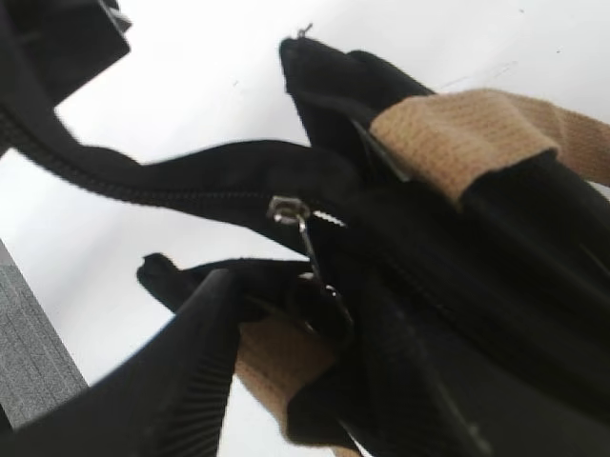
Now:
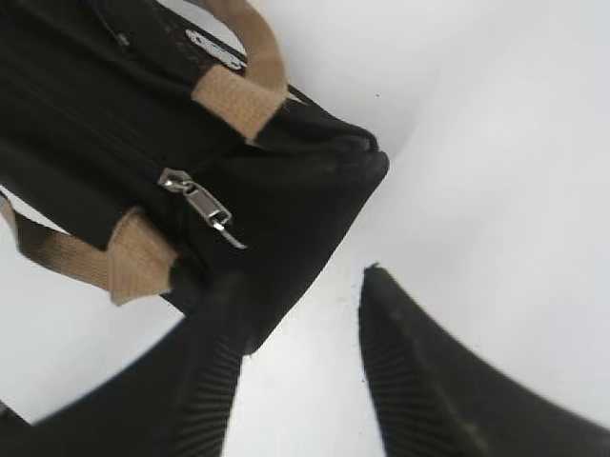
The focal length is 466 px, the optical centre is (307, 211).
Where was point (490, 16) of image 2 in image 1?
out of view
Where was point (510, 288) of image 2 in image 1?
out of view
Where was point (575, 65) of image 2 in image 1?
out of view
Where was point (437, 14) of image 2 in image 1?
out of view
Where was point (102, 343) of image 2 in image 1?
out of view
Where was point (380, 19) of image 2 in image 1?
out of view
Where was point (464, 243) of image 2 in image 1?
out of view
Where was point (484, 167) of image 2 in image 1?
out of view
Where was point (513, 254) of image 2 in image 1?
out of view
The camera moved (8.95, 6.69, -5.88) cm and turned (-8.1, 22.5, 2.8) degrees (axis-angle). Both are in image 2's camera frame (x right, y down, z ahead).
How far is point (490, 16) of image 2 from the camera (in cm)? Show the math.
Match in image 1: out of view, so can't triangulate
Depth ≈ 31.0 cm
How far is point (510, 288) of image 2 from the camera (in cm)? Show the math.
Match in image 1: out of view, so can't triangulate
Depth ≈ 32.6 cm
